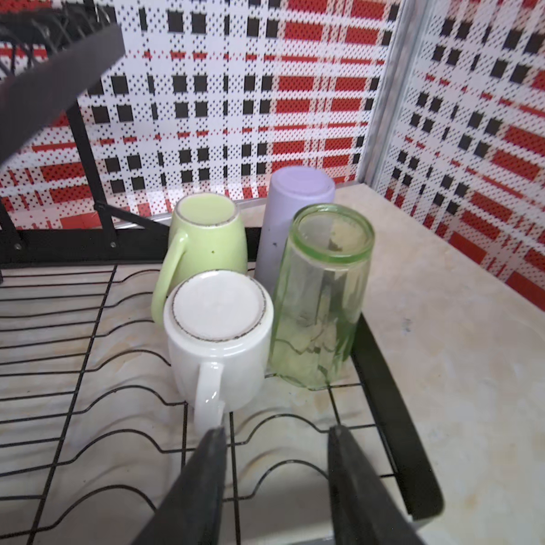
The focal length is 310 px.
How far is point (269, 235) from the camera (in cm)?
30.2
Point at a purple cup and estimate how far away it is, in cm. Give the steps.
Position in the image: (299, 186)
Edge pixels: (256, 258), (315, 169)
Span in pixels = sqrt((315 - 256)^2 + (258 - 169)^2) = 107 px
Actual span ≈ 10.4 cm
Distance = focal length * actual span / span in pixels = 310 * 10.4 / 107 = 30.1 cm
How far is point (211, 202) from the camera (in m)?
0.291
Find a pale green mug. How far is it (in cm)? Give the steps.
Position in the image: (207, 235)
Edge pixels: (166, 253), (246, 273)
Span in pixels = sqrt((246 - 166)^2 + (273 - 253)^2) = 82 px
Actual span ≈ 7.7 cm
Distance = focal length * actual span / span in pixels = 310 * 7.7 / 82 = 29.1 cm
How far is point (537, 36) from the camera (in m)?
0.405
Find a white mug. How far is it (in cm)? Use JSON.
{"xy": [218, 349], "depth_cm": 20.6}
